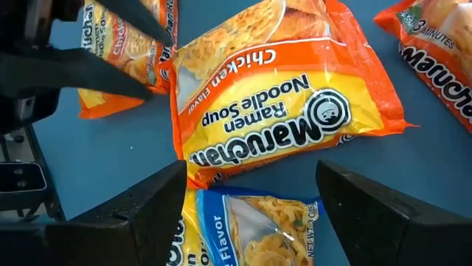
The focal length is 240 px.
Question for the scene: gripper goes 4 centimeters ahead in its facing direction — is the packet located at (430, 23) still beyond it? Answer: No.
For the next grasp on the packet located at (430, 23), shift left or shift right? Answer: right
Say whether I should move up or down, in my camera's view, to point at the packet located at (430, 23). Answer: up
